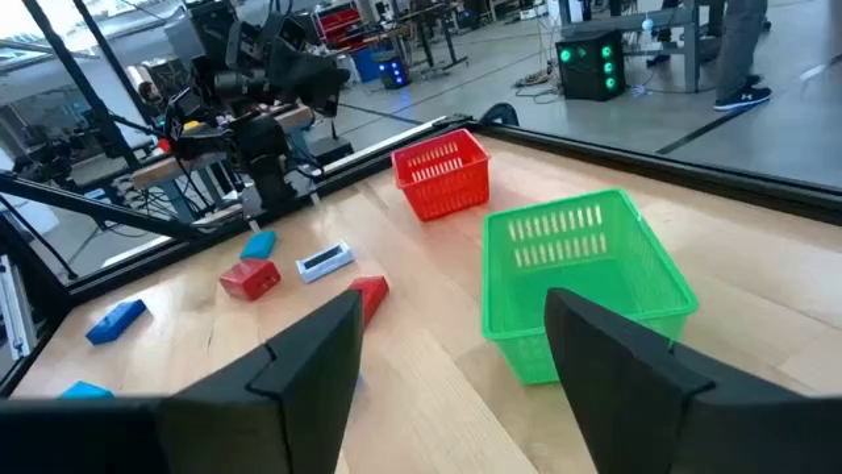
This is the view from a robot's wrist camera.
- So is the green basket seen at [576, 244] left of the fingers, or right of them? Return JSON.
- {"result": "right"}
- I'm aiming for the red block seen at [253, 275]: left or right from here? Return JSON.
- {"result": "left"}
- From the fingertips, how far forward (along the gripper axis) is the red block seen at [253, 275]? Give it in centimeters. Return JSON.
- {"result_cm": 34.1}
- find the forward offset of the green basket from the fingertips along the gripper's axis
Give it in centimeters. Return JSON.
- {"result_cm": 23.2}
